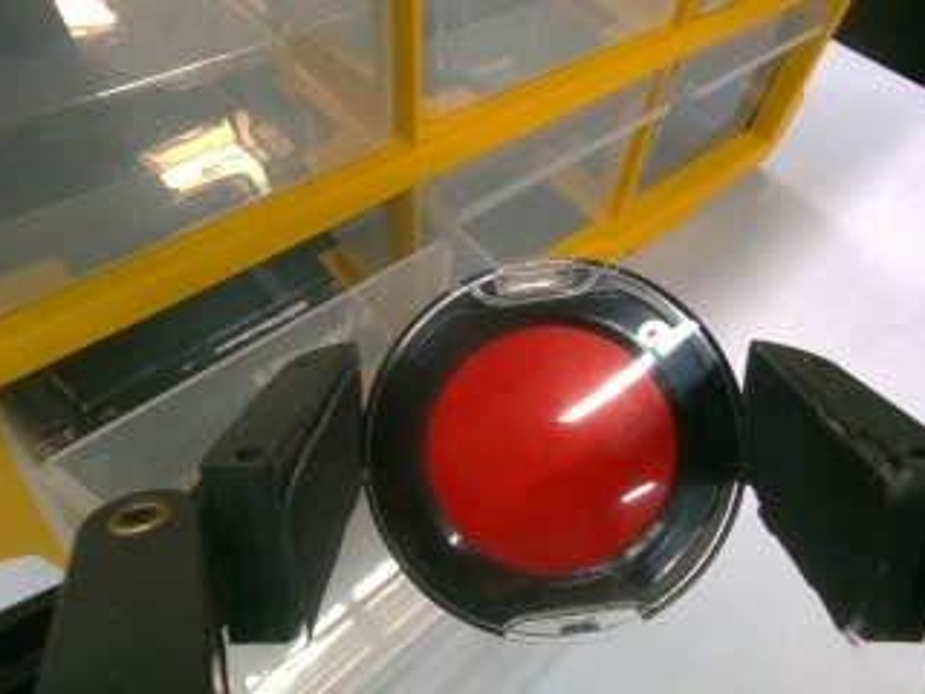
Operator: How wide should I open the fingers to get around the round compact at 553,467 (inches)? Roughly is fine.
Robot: Somewhere near 2 inches.
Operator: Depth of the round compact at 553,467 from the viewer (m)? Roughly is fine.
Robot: The round compact at 553,467 sits about 0.09 metres away.
